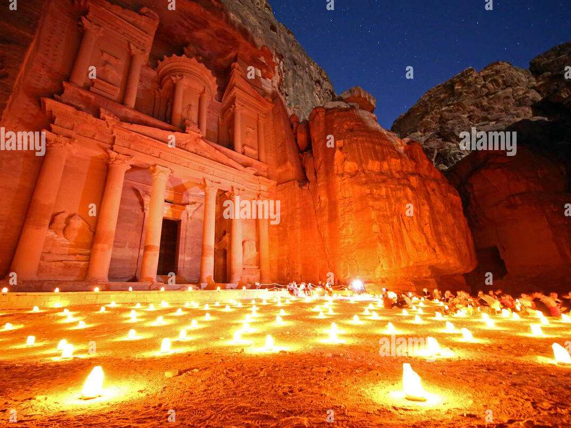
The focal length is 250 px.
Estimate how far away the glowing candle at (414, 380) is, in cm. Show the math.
Edge pixels: (405, 363), (416, 401)
Real size: about 33.8 cm
Apparent size = sqrt((416 - 405)^2 + (401 - 363)^2) = 40 px
Depth = focal length * real size / apparent size = 250 * 33.8 / 40 = 211.2 cm
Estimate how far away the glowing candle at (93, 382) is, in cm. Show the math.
Edge pixels: (95, 366), (91, 398)
Real size: about 29.1 cm
Apparent size = sqrt((95 - 91)^2 + (398 - 366)^2) = 32 px
Depth = focal length * real size / apparent size = 250 * 29.1 / 32 = 227.3 cm
